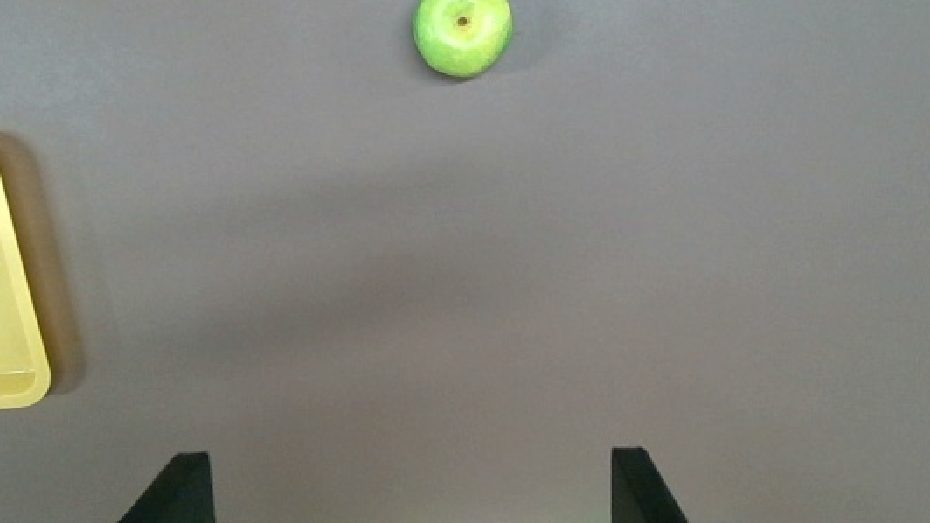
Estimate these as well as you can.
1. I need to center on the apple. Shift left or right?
right
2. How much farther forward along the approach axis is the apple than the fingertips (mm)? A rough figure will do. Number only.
387
